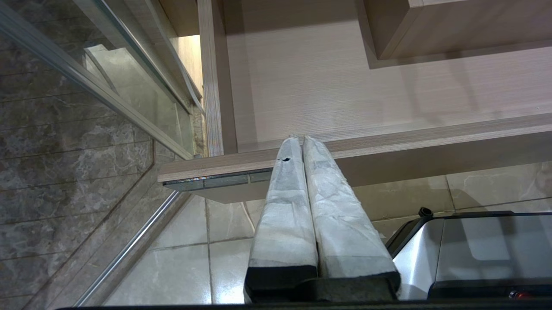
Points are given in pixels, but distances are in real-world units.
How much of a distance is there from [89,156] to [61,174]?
2.59 inches

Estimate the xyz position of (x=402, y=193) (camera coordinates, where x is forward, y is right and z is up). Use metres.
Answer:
(0.605, 0.290, -0.083)

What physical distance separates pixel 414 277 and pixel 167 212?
447mm

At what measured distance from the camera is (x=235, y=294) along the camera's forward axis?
54.3 centimetres

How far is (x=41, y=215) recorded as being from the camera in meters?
0.549

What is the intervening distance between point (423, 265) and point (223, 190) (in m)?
0.305

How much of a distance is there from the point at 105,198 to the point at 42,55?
1.316ft

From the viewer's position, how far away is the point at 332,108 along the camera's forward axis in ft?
1.390

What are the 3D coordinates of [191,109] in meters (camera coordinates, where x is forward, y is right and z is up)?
(0.594, -0.174, 0.100)

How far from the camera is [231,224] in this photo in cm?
57.3

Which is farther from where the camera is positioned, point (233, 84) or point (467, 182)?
point (467, 182)

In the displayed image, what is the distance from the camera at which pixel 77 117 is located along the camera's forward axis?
0.608 metres

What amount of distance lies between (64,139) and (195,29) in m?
0.382

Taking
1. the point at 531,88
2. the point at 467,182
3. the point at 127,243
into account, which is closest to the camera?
the point at 531,88

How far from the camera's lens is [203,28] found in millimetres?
320

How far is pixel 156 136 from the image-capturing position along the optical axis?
40.4 cm

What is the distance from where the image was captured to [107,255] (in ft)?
1.745

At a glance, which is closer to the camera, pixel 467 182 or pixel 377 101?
pixel 377 101

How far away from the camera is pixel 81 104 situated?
24.26 inches

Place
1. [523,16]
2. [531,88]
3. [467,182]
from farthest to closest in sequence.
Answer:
[467,182] → [531,88] → [523,16]

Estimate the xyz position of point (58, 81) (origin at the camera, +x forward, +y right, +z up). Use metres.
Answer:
(0.628, -0.485, 0.169)

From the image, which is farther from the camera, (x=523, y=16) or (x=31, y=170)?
(x=31, y=170)
